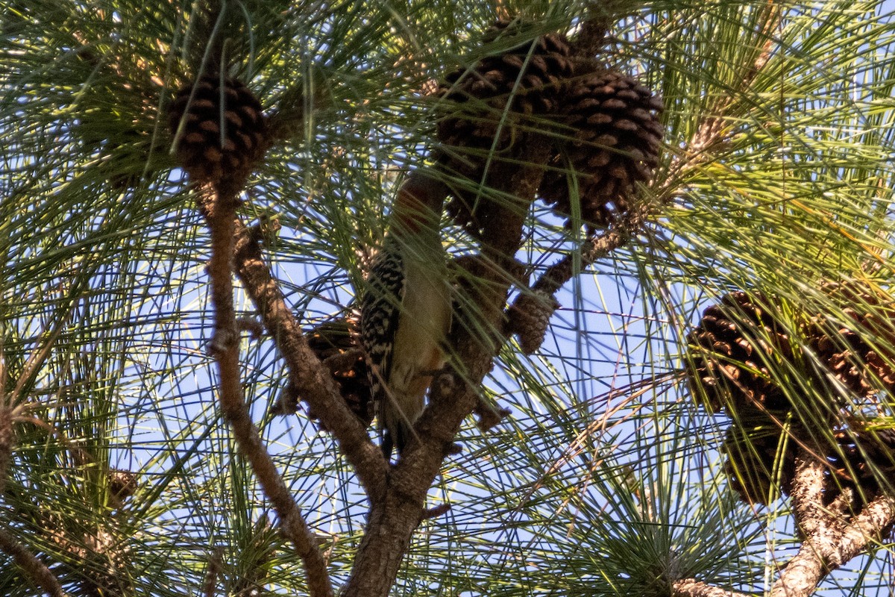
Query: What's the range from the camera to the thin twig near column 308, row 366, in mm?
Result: 877 mm
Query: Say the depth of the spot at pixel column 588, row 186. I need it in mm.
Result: 833 mm
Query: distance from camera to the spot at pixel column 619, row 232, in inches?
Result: 34.8 in
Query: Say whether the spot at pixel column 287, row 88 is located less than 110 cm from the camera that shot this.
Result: yes
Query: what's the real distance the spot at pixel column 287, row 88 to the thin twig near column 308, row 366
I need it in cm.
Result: 19.7 cm
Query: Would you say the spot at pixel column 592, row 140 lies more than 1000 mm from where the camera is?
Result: no
